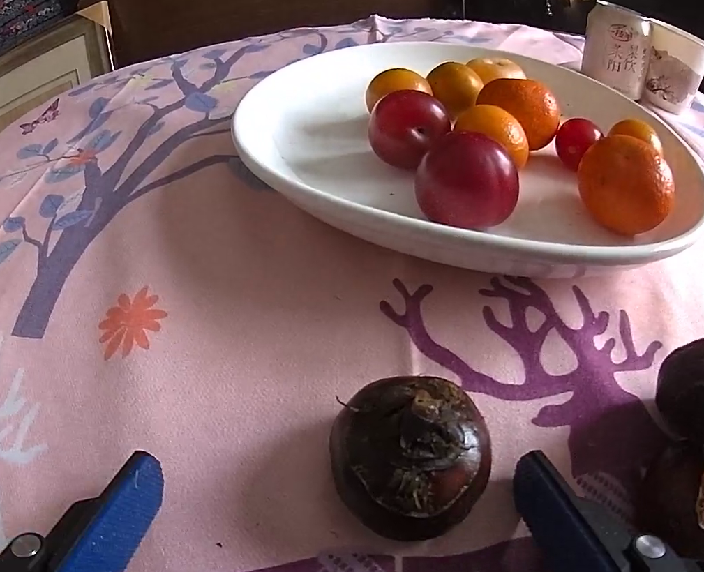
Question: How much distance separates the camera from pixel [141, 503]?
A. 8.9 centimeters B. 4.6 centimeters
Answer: A.

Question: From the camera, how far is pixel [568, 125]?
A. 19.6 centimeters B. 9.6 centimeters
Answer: A.

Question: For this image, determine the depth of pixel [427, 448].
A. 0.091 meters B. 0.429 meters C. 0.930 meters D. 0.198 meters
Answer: A.

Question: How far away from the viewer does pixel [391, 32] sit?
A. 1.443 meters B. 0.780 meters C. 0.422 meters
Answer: C.

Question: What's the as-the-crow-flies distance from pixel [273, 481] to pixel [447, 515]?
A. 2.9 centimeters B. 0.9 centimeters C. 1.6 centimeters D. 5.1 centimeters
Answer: D.

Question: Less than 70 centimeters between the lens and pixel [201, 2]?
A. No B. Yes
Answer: A.

